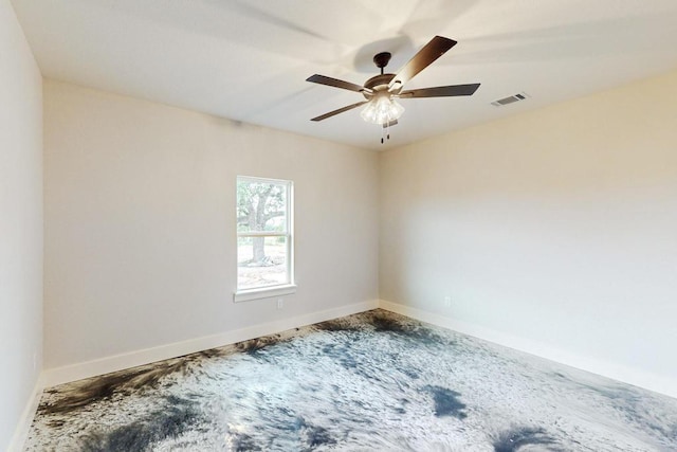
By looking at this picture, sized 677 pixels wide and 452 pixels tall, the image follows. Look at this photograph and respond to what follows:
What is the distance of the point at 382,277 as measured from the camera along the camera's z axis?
520cm

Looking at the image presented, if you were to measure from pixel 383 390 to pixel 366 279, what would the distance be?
2.48m

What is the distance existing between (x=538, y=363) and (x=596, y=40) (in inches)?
113

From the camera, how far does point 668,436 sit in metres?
2.12

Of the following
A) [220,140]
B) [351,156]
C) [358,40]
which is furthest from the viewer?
[351,156]

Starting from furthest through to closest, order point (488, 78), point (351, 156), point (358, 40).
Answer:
point (351, 156)
point (488, 78)
point (358, 40)

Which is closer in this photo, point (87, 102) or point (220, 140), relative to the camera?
point (87, 102)

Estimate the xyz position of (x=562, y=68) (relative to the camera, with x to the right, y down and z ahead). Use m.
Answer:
(1.81, -1.28, 2.53)

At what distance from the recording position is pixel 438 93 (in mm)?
2098

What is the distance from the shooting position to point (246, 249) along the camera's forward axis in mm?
3947

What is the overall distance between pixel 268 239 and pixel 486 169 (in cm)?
290

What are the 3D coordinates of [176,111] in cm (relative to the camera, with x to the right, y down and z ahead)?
(-172, -121, 330)

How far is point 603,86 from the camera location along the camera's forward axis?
284 centimetres

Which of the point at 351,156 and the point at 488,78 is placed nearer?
the point at 488,78

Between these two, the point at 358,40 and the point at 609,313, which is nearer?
the point at 358,40

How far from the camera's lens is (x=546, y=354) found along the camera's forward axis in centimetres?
330

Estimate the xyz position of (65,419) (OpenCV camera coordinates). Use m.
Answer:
(-1.96, 1.39, 2.23)

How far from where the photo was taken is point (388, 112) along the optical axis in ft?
7.54

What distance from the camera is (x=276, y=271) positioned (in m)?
4.25

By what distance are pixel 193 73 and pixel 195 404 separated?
2.66 meters

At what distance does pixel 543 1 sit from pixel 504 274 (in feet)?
9.07

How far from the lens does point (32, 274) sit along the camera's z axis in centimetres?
231

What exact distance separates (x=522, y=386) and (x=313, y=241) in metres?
2.87
